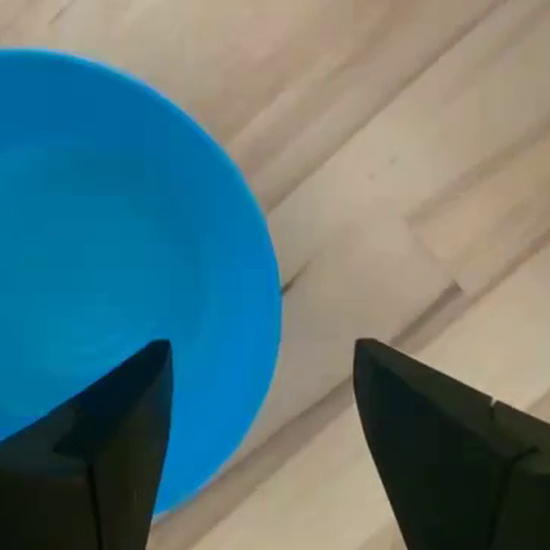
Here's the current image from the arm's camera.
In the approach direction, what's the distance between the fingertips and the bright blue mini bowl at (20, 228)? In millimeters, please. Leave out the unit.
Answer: 54
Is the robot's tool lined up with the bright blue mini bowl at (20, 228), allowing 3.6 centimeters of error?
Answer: no
